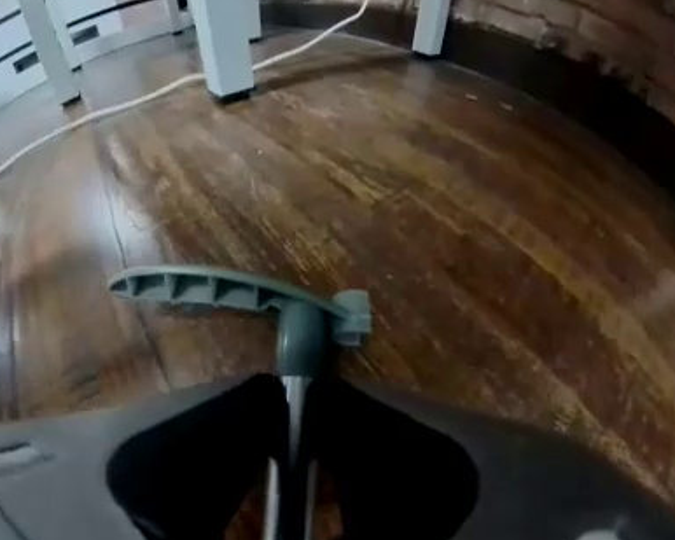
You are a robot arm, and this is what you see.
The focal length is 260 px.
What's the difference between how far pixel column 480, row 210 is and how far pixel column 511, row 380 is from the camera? ~73 millimeters
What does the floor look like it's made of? It seems to be made of wooden boards.
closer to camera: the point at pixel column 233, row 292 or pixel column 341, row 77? the point at pixel column 233, row 292
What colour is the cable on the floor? White or cream
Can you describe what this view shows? The camera looks down over a worn, shiny floor, with a T-shaped object on a metal rod near the middle and dark gripper parts along the bottom edge. Behind it are several pale furniture legs and a cable running across the floor. A brick wall is at the top right.
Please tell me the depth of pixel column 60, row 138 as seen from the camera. ~248 millimeters
